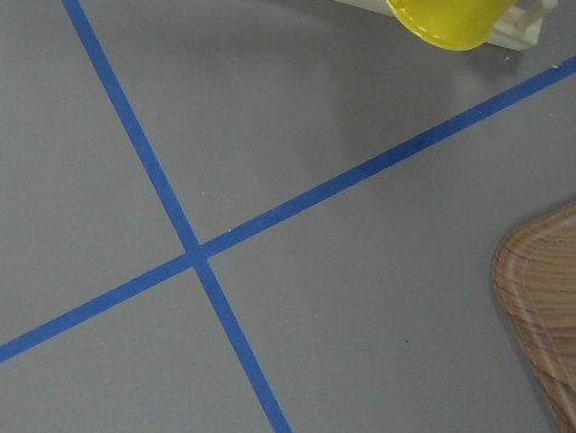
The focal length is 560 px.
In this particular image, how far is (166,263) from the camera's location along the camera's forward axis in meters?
0.362

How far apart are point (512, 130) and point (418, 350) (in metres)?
0.154

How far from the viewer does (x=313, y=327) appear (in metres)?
0.364

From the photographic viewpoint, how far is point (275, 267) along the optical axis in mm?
363

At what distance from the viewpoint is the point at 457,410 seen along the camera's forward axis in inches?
14.40

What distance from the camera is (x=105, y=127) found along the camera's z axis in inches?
14.21

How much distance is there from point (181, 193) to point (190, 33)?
106 millimetres

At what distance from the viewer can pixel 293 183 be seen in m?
0.363

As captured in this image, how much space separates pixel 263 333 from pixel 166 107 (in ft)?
0.523

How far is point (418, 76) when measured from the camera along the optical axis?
0.365 meters

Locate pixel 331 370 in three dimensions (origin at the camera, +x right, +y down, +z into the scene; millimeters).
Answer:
(28, 99, 364)

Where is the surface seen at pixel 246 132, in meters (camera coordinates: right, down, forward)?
(-0.027, -0.055, 0.363)

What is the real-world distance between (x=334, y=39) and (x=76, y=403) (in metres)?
0.289

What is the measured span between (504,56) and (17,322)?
361mm

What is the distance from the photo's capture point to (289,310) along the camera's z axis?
364 millimetres

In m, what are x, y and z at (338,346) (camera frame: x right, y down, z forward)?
(0.032, 0.083, 0.364)

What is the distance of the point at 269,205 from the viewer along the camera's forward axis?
1.192ft

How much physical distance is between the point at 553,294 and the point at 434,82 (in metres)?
0.152
